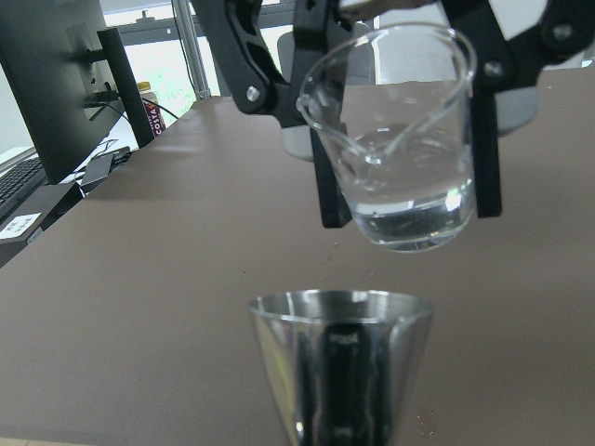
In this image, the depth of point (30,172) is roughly 110.5cm.
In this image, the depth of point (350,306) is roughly 13.4cm.
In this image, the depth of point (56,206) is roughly 81.6cm.
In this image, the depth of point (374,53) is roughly 13.1cm.
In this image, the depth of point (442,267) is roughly 45.9cm.
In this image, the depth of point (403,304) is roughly 13.0cm.
